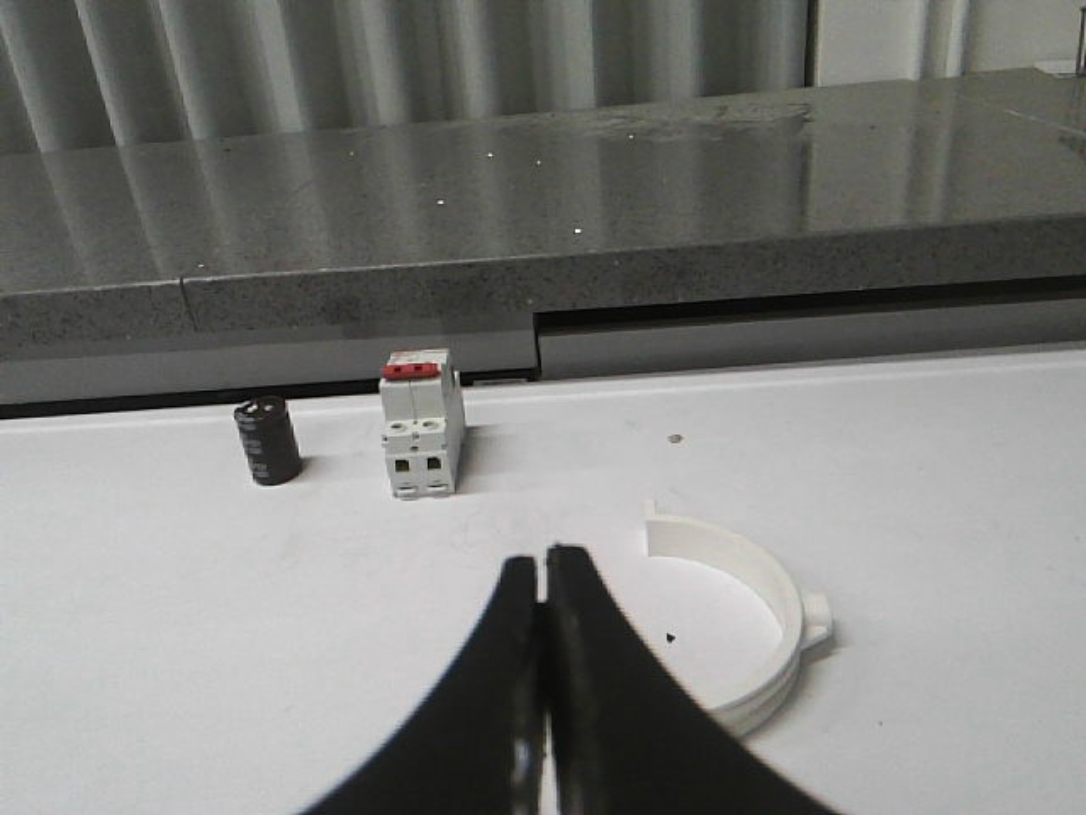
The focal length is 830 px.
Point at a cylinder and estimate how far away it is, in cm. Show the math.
Position in the image: (268, 445)
Edge pixels: (257, 399), (280, 483)
Span in pixels = √((280 - 257)² + (483 - 399)²) = 87 px
True span ≈ 5.2 cm
Distance from the camera = focal length × true span / span in pixels = 830 × 5.2 / 87 = 49.6 cm
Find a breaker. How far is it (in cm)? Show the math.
Position in the image: (419, 381)
Edge pixels: (420, 350), (425, 494)
Span in pixels = √((425 - 420)² + (494 - 350)²) = 144 px
True span ≈ 8.3 cm
Distance from the camera = focal length × true span / span in pixels = 830 × 8.3 / 144 = 47.8 cm
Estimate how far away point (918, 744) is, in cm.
30.5
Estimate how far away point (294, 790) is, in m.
0.31
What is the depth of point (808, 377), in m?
0.57
